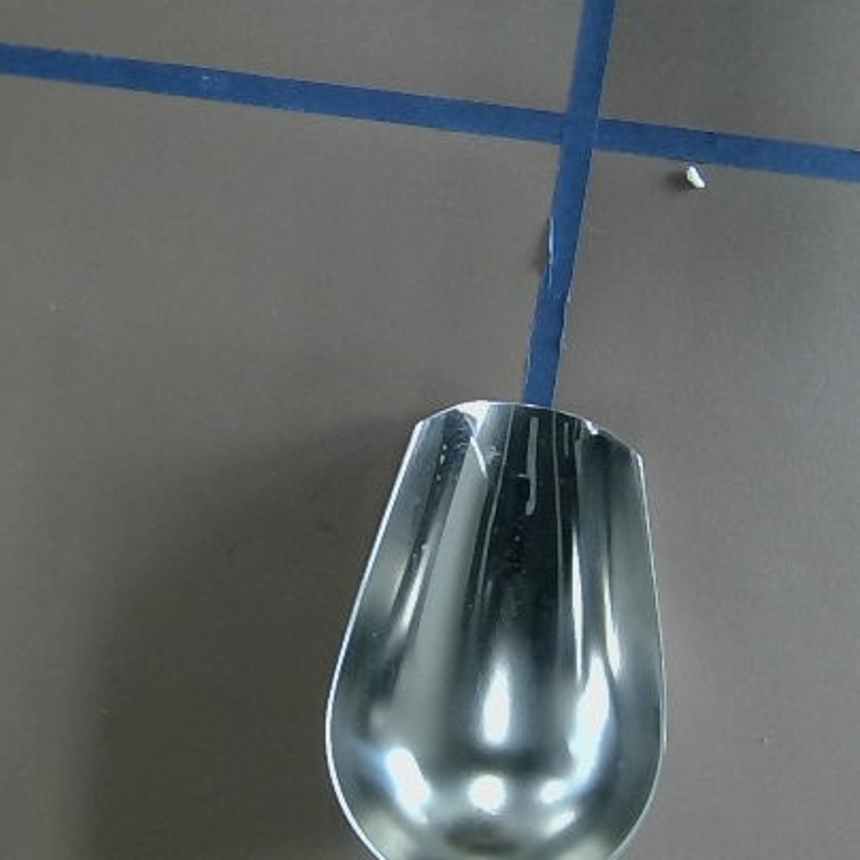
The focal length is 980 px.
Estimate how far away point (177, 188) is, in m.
0.323
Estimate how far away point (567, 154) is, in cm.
31.6
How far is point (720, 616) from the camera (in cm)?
31.9
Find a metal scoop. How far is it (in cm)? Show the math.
Pixel: (499, 724)
Opposite edges: (328, 707), (663, 707)
Size in pixels = 663 − 328 = 335 px
True size ≈ 9.8 cm
Depth = focal length × true size ÷ size in pixels = 980 × 9.8 ÷ 335 = 28.7 cm
